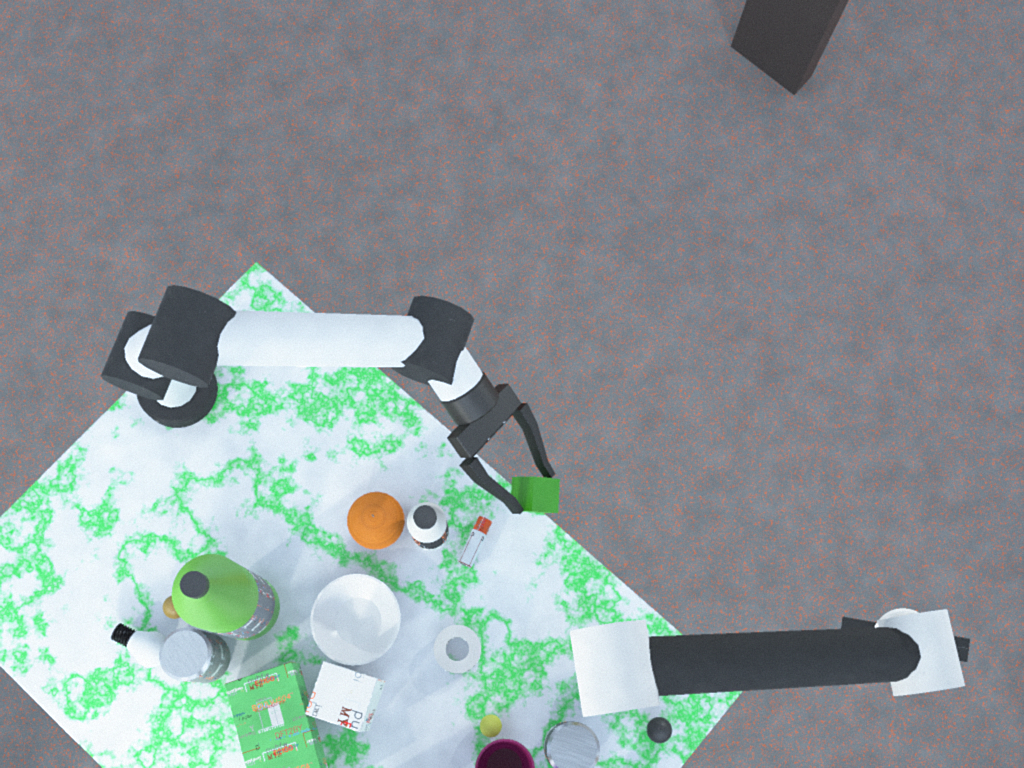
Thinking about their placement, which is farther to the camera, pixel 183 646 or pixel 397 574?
pixel 397 574

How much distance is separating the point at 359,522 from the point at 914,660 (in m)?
0.803

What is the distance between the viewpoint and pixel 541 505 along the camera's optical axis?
1.615 meters

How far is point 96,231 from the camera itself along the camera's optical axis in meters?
2.790

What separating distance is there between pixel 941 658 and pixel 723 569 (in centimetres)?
155.4

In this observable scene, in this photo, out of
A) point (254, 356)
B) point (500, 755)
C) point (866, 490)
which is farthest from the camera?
point (866, 490)

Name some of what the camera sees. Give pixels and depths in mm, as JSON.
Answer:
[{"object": "block", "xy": [536, 493], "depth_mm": 1611}, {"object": "battery", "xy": [475, 541], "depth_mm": 1685}]

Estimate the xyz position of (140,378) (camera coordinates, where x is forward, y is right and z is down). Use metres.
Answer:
(1.540, -0.465, -0.007)

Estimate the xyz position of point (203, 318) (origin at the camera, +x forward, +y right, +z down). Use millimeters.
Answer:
(1362, -342, -73)

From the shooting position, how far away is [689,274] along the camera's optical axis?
109.38 inches

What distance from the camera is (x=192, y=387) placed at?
170.4cm

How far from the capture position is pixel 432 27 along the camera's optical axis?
293.4 cm

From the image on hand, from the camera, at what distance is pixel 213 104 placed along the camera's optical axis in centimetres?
287.6

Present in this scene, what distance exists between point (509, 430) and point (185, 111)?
1.074 metres

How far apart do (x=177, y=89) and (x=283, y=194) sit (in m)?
0.372

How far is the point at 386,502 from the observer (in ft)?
5.425

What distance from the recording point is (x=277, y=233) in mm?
2793

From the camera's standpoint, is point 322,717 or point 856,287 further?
point 856,287
